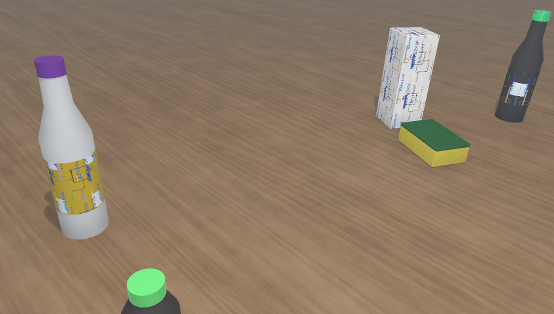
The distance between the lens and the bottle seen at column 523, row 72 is 905 millimeters.
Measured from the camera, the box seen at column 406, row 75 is 852 millimeters away.
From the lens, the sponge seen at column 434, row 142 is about 769 millimeters away.
